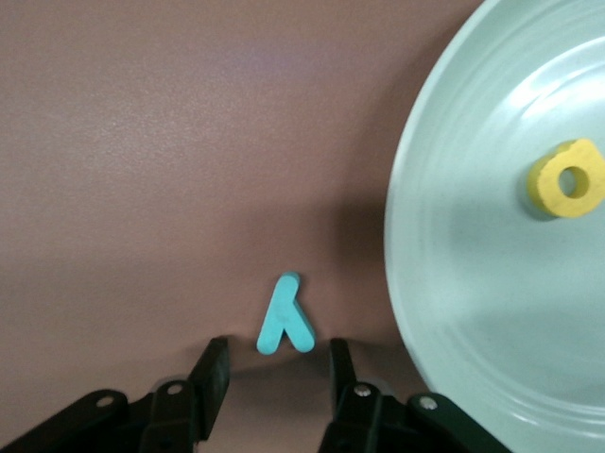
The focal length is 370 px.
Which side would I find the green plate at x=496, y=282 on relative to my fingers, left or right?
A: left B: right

B

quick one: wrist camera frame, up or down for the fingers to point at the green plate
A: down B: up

B

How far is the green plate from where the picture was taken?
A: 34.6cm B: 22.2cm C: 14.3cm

C

